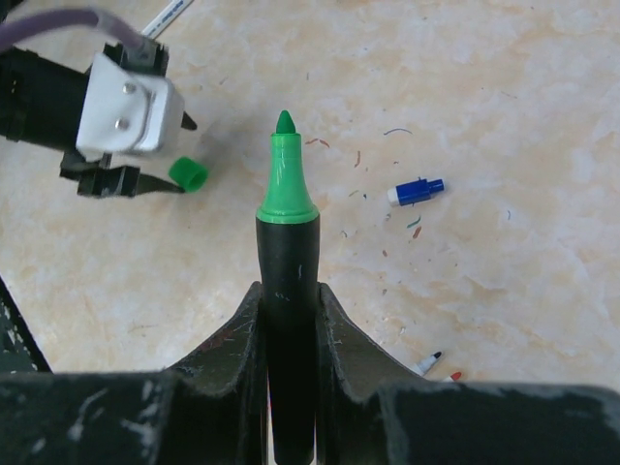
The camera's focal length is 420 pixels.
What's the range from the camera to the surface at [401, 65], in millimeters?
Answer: 352 millimeters
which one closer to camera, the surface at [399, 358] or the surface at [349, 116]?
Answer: The surface at [399, 358]
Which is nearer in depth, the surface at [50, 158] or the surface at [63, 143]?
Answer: The surface at [63, 143]
